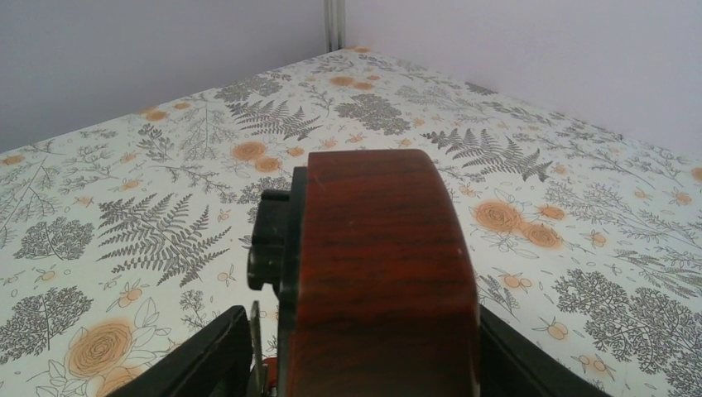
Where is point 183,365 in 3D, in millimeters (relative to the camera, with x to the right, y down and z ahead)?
(-31, 30, 64)

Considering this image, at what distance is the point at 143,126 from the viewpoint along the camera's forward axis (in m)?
0.48

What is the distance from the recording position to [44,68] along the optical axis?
1.516 ft

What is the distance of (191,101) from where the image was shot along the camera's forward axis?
53.3 cm

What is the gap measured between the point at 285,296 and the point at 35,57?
585mm

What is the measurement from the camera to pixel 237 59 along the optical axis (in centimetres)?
63.6

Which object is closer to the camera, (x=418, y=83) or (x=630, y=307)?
(x=630, y=307)

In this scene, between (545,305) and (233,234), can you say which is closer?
(545,305)

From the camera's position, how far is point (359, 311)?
67 mm

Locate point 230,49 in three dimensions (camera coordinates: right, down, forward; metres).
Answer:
(-0.214, -0.268, 0.620)

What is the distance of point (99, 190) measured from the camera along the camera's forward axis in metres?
0.37

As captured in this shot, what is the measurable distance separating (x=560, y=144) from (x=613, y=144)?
6.6 cm

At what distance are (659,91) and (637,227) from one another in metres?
0.20

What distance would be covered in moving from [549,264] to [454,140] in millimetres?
204

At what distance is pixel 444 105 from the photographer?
52.3 centimetres

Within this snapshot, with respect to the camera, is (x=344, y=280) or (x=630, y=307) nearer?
(x=344, y=280)

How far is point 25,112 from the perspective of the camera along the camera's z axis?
47.0cm

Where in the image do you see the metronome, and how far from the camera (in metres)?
(380,273), 0.070 metres
